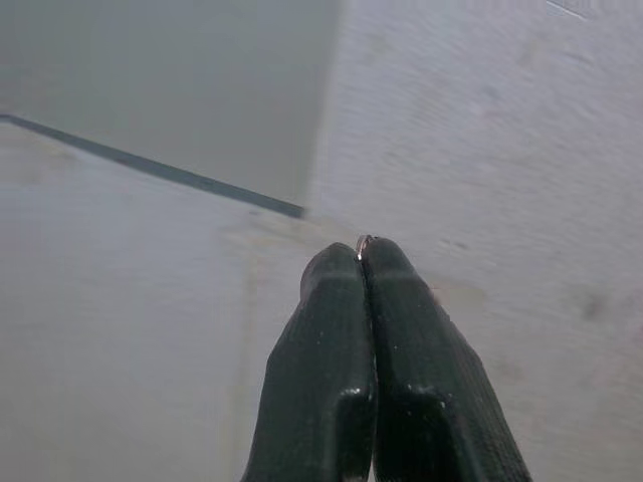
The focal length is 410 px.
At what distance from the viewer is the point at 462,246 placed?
0.762 ft

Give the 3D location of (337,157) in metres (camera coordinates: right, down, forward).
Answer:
(0.009, -0.047, 0.240)

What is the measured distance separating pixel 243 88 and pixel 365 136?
0.079m

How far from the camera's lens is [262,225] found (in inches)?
10.76

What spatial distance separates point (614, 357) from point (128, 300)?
34.7cm

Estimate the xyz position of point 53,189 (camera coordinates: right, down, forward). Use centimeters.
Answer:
(-21.7, -4.0, 33.2)

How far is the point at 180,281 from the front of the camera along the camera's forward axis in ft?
1.040

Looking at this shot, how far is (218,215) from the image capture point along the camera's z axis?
0.283 metres

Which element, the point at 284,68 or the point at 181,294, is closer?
the point at 284,68

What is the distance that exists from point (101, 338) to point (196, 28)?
28.6cm

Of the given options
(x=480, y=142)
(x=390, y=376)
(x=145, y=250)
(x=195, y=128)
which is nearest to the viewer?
(x=390, y=376)

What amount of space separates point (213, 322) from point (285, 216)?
0.114 meters

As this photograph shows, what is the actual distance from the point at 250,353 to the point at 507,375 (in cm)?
18.1

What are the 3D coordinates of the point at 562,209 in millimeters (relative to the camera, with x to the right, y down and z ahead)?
(123, -15, 209)

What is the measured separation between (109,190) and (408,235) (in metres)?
0.226

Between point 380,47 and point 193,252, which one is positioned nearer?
point 380,47

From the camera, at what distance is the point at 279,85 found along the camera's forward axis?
23.5 cm

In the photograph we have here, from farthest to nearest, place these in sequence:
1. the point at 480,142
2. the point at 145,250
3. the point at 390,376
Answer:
the point at 145,250, the point at 480,142, the point at 390,376

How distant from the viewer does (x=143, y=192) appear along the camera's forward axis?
0.300 meters

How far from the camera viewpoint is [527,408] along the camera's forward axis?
0.252 m

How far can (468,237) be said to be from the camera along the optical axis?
230mm

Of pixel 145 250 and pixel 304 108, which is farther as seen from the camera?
pixel 145 250

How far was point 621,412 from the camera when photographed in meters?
0.234
